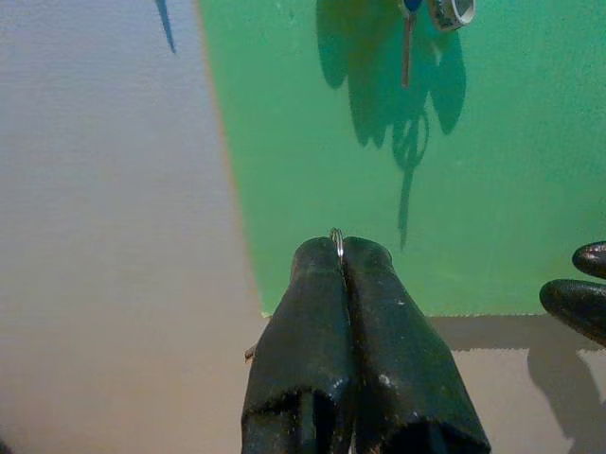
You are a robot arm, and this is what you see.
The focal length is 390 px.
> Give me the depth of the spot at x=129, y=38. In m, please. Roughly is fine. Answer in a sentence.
Seen from the camera, the spot at x=129, y=38 lies at a depth of 0.20 m.
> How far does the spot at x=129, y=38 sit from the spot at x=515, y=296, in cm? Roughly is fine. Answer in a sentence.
The 3D distance between the spot at x=515, y=296 and the spot at x=129, y=38 comes to 29 cm.
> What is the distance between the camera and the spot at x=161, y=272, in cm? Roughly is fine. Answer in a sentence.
In this image, the depth of the spot at x=161, y=272 is roughly 30 cm.
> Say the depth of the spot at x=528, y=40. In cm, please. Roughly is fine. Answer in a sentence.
The camera is separated from the spot at x=528, y=40 by 19 cm.
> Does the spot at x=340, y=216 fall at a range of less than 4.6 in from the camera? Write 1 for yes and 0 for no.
0
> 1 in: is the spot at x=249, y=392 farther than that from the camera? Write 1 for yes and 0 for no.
1
